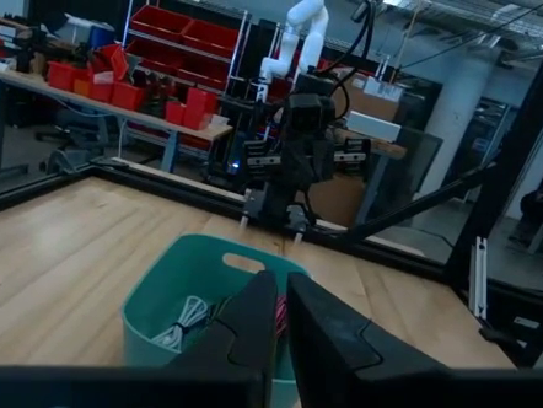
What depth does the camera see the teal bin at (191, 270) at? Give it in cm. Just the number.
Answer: 43.3
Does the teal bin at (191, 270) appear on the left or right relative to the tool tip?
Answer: left
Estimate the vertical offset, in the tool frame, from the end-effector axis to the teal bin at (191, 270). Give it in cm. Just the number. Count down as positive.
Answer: 13.9
